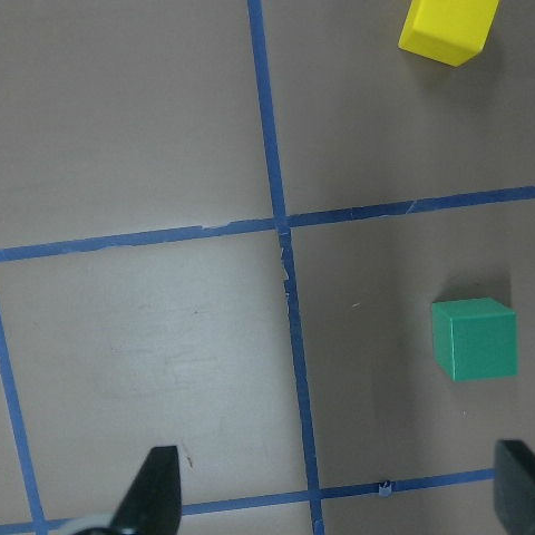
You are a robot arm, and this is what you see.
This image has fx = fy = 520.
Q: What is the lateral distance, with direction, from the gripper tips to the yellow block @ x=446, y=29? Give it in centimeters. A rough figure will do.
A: 9 centimeters to the right
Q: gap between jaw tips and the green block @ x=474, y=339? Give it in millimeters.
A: 249 millimeters
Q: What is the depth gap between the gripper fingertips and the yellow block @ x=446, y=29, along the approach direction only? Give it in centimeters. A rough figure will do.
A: 20 centimeters
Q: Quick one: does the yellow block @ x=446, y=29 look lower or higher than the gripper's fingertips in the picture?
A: higher
